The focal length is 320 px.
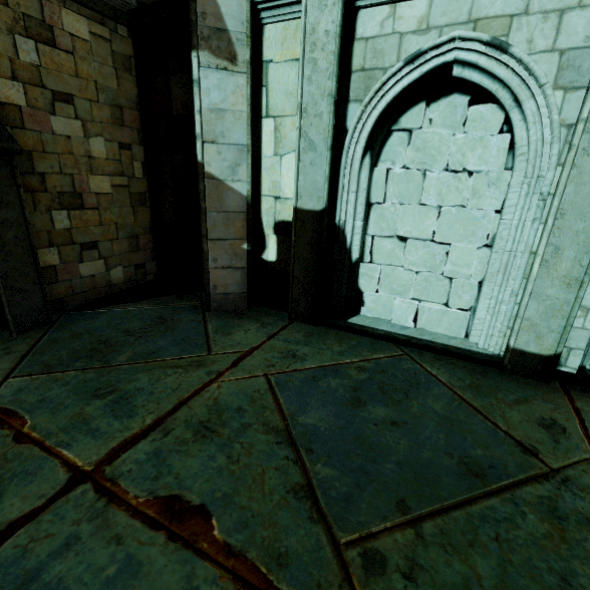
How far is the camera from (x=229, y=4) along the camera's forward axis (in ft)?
15.6

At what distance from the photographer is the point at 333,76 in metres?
4.48

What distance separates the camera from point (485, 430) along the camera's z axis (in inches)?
133

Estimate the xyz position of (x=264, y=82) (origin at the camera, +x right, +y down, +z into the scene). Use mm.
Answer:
(-497, -3416, 5280)

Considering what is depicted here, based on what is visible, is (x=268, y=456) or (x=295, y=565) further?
(x=268, y=456)

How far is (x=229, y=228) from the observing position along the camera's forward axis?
5744 millimetres

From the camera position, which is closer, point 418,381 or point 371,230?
point 418,381

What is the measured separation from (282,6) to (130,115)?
3.40 m

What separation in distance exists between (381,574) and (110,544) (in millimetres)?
1841

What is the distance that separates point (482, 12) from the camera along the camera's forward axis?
3.93 meters

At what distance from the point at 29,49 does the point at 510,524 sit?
7.98 meters

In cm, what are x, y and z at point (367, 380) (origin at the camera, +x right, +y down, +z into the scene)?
(95, 113, 418)

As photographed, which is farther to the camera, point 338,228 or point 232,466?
point 338,228

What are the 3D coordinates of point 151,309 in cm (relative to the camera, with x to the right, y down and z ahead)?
(-274, 28, 608)

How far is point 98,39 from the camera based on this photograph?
553 cm

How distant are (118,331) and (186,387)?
208 cm

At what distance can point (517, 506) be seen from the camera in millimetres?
2572

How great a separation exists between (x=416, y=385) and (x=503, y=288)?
195 cm

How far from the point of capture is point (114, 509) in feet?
7.81

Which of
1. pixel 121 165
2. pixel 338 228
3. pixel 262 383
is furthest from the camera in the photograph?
pixel 121 165

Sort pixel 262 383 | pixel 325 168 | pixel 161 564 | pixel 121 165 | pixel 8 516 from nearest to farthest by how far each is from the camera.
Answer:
pixel 161 564 < pixel 8 516 < pixel 262 383 < pixel 325 168 < pixel 121 165

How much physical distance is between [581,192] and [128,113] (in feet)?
23.8

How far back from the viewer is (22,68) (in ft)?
15.4
